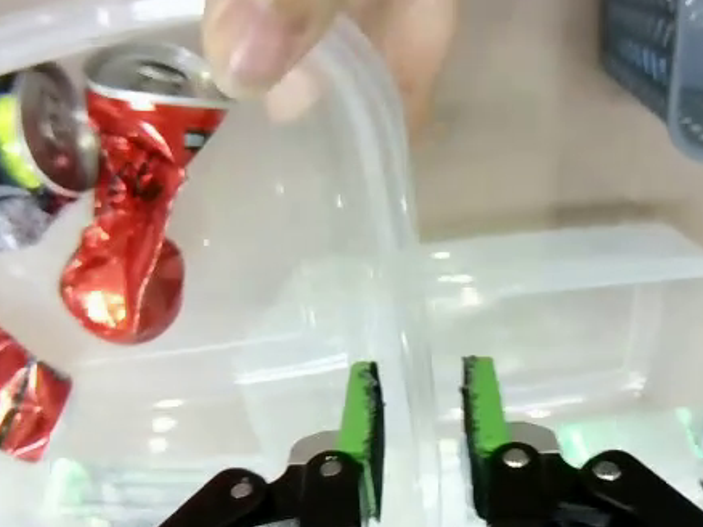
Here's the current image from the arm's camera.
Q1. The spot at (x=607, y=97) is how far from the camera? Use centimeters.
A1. 34.1 centimeters

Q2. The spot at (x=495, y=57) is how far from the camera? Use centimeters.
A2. 33.5 centimeters

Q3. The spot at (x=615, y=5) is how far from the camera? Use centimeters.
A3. 29.0 centimeters

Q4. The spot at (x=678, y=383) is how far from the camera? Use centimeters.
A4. 40.3 centimeters

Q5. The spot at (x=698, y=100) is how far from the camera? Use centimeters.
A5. 31.2 centimeters

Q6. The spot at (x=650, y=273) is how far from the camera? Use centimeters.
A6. 29.5 centimeters

